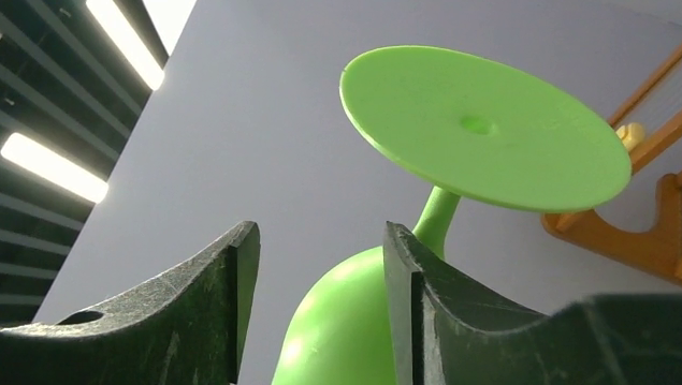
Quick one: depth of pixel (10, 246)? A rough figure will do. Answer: approximately 2290 mm
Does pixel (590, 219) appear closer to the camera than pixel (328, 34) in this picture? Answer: yes
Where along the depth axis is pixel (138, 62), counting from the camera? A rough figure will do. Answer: approximately 2548 mm
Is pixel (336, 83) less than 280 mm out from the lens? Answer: no
